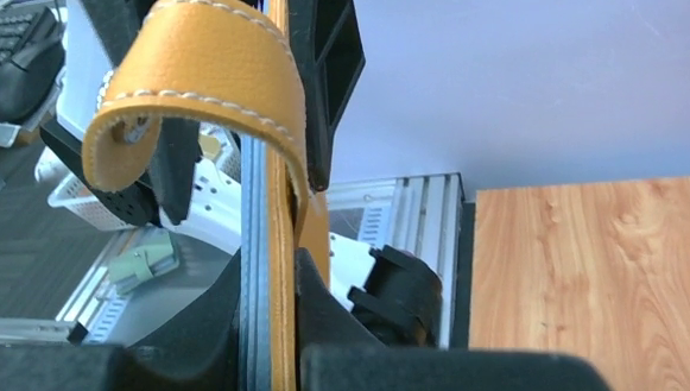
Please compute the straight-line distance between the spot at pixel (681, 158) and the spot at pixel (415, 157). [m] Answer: Looks like 0.319 meters.
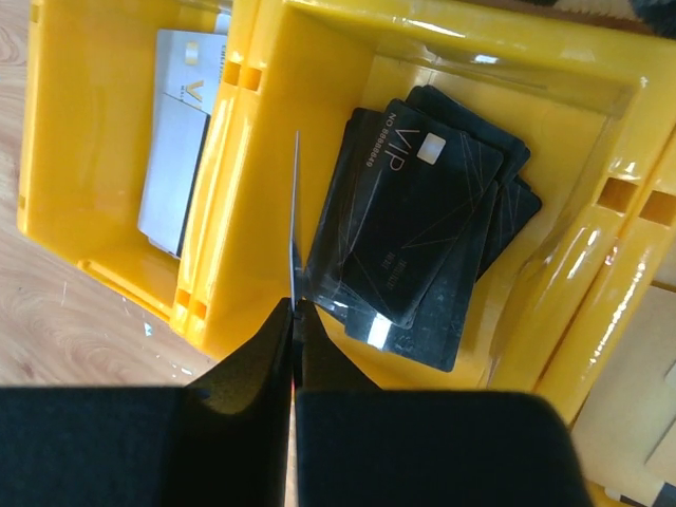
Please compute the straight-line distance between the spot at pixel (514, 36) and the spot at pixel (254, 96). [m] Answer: Looks like 0.080 meters.
